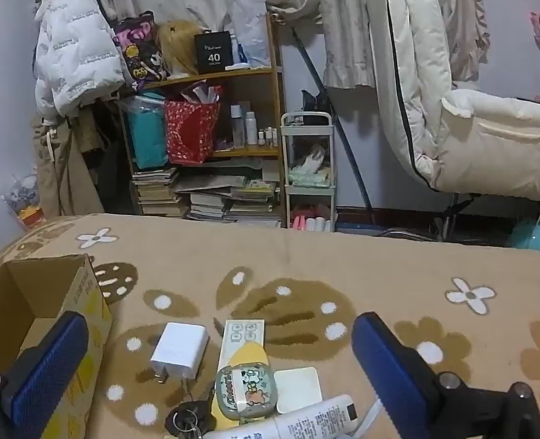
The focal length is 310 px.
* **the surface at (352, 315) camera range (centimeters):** 37.5
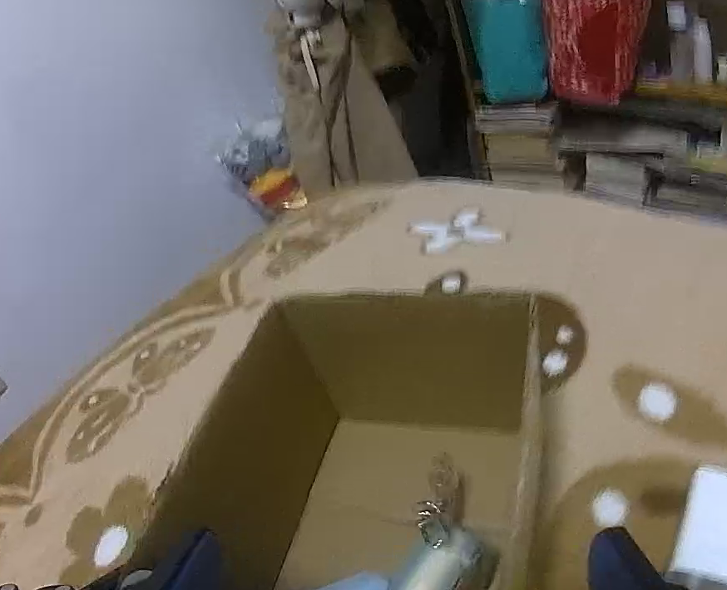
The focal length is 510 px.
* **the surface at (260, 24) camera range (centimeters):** 131.3
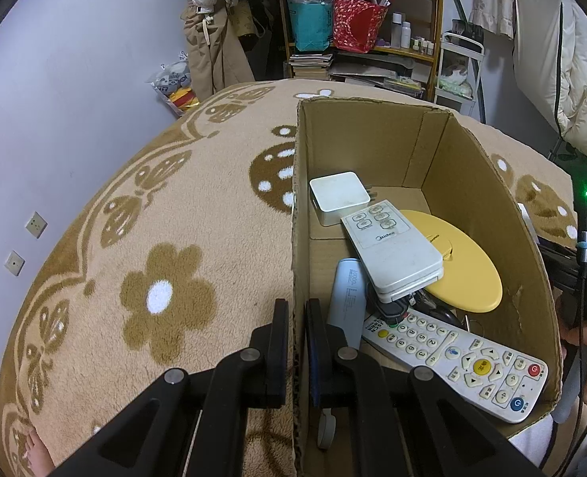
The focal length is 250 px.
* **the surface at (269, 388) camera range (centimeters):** 6.6
